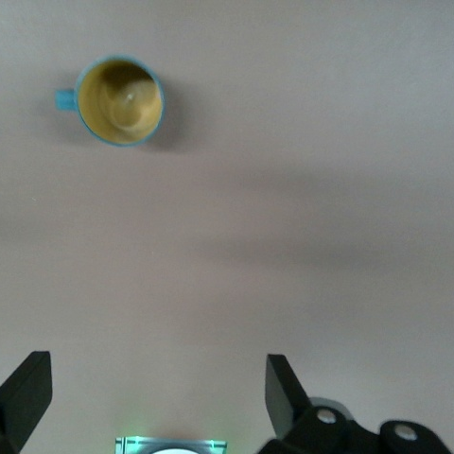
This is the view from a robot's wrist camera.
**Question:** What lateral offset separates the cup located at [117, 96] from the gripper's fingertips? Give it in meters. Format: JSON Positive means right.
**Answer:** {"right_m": -0.066}

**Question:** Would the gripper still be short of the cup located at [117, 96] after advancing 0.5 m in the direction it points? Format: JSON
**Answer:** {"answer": false}

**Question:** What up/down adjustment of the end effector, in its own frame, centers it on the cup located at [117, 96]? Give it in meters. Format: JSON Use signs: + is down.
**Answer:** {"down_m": -0.182}

